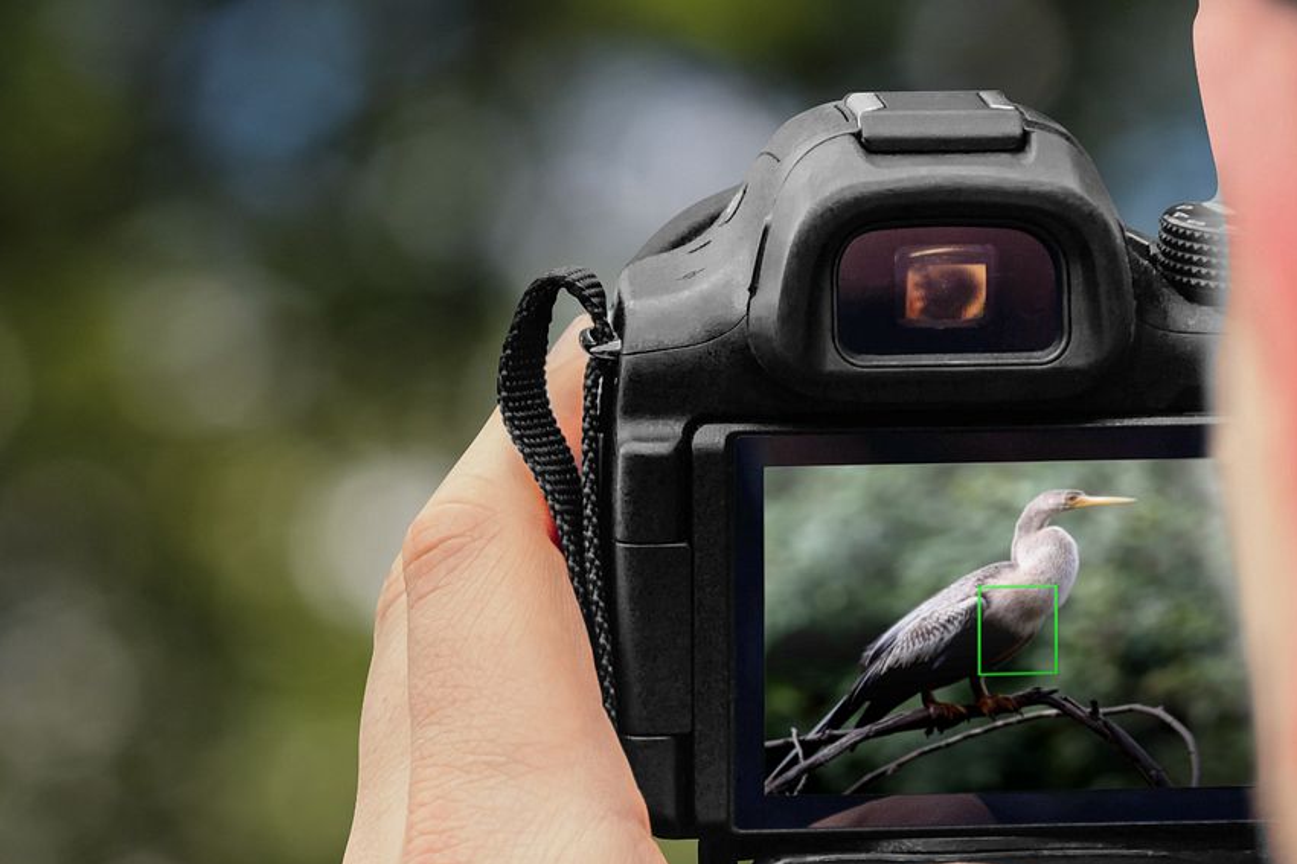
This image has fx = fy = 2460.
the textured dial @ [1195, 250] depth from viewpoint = 11.5 in.
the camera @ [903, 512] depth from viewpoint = 11.4 in.
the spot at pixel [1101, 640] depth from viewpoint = 11.5 in.
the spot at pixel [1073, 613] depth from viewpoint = 11.5 in.
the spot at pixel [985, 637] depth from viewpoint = 11.5 in.
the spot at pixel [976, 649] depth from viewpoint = 11.5 in.
